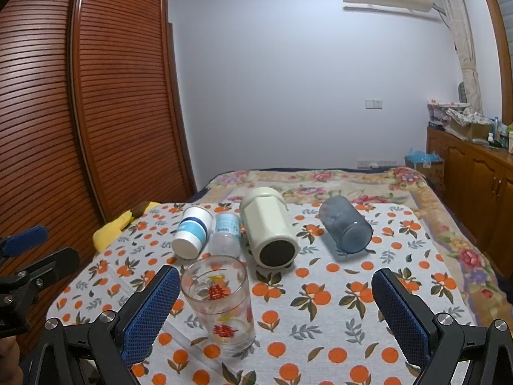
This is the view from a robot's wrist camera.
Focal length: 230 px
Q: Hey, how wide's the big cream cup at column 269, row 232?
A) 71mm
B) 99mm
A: A
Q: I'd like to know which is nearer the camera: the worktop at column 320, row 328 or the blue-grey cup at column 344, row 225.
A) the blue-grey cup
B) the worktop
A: B
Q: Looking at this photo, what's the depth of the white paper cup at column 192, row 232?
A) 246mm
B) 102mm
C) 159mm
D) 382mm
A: D
